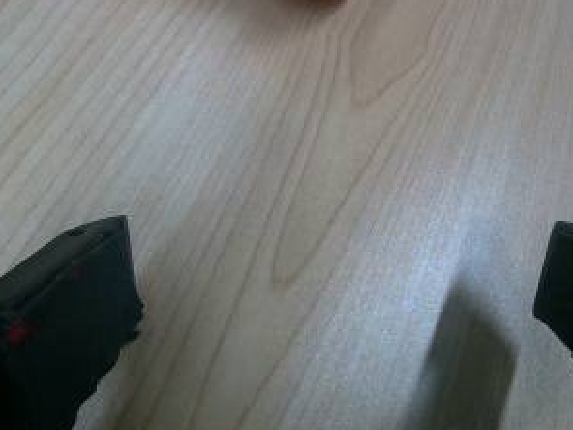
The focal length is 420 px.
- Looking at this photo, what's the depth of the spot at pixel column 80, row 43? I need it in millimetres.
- 125 mm
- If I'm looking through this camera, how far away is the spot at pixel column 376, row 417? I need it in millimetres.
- 92 mm
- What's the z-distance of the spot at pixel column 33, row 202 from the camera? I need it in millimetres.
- 105 mm
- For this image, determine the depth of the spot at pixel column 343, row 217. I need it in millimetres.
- 111 mm
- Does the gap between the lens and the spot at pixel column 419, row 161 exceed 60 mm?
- Yes
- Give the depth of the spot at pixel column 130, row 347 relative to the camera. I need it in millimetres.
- 94 mm
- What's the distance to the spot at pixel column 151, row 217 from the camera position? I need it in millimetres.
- 106 mm
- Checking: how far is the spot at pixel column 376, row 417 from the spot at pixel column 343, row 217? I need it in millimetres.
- 48 mm
